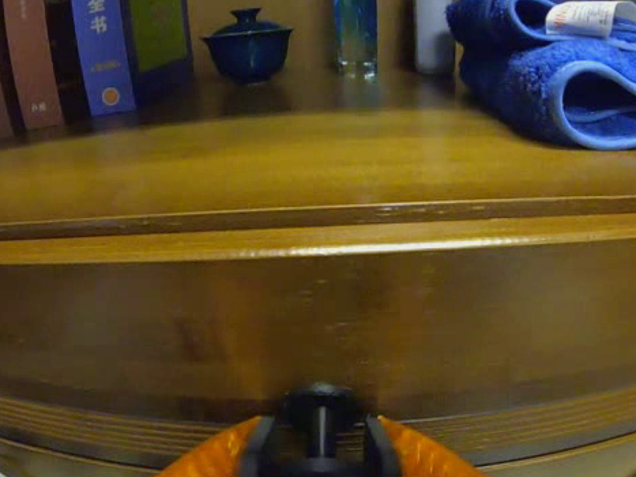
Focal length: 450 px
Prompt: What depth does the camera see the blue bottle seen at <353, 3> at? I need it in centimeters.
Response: about 32.2cm

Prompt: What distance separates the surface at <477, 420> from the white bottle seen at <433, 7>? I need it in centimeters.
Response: about 34.3cm

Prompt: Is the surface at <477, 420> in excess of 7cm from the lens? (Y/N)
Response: Y

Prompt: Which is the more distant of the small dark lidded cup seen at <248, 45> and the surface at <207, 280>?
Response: the small dark lidded cup seen at <248, 45>

